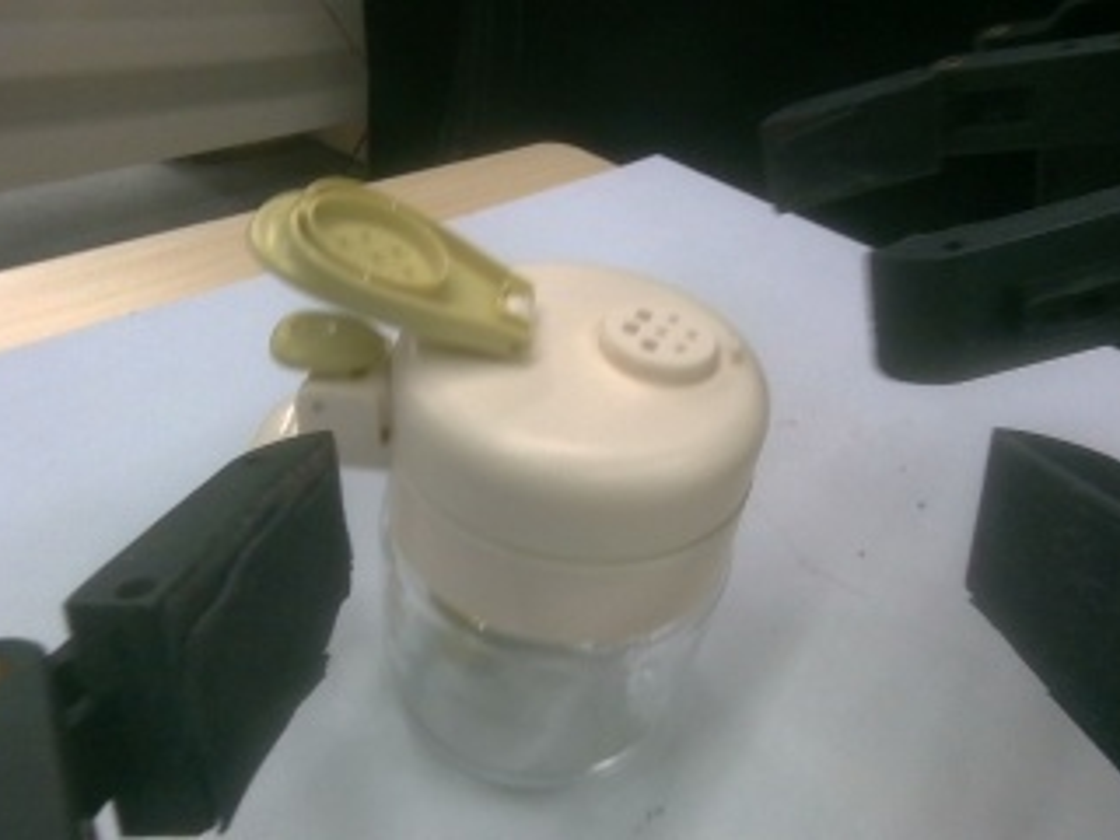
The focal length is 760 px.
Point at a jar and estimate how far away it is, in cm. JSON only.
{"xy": [572, 526], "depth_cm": 13.2}
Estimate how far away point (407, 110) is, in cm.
144.8
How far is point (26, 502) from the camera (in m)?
0.24
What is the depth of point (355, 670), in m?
0.21
